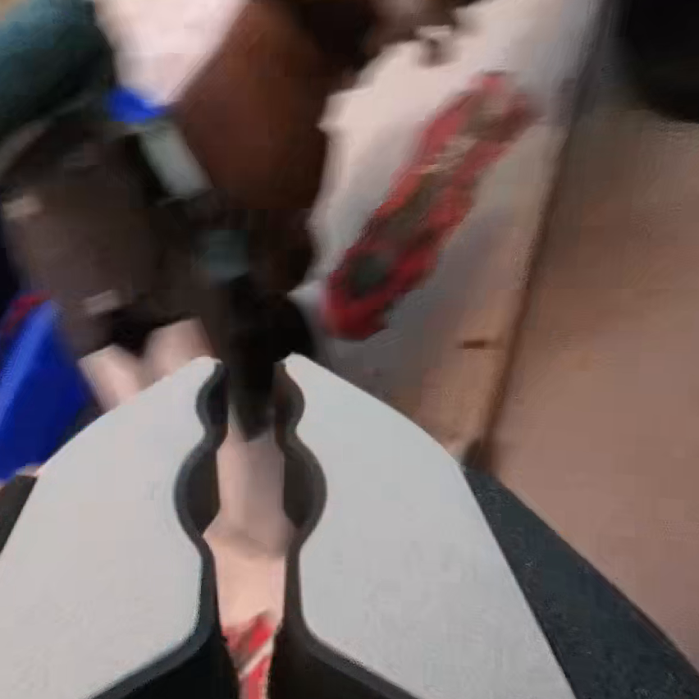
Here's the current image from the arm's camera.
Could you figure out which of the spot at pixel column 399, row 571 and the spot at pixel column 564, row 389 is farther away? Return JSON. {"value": "spot at pixel column 564, row 389"}
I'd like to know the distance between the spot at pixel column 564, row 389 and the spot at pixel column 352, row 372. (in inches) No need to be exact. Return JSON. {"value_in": 3}
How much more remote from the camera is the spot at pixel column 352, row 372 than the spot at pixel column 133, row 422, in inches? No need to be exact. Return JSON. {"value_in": 6}
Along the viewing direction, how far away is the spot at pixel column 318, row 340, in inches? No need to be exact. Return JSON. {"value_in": 11}
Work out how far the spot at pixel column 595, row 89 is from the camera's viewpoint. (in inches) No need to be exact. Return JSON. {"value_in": 10}
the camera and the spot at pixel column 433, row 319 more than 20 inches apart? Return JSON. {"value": false}
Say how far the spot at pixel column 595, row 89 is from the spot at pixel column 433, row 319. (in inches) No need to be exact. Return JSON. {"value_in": 4}
